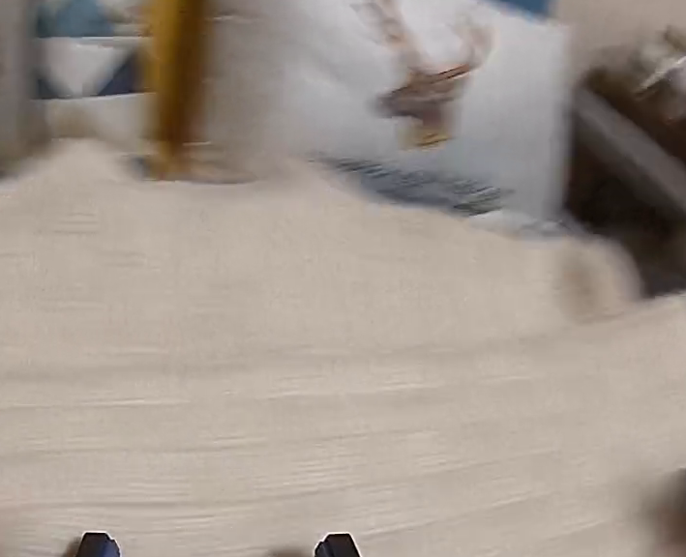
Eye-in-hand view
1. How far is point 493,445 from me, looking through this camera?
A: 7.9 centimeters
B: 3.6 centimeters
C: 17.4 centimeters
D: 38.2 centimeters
C
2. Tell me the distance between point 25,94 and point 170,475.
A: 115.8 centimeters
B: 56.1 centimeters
B
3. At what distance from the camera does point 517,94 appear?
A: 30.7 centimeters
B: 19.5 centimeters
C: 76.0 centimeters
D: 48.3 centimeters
C
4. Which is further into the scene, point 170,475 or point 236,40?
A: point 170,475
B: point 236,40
B
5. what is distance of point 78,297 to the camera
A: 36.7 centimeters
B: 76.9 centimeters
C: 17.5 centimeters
C
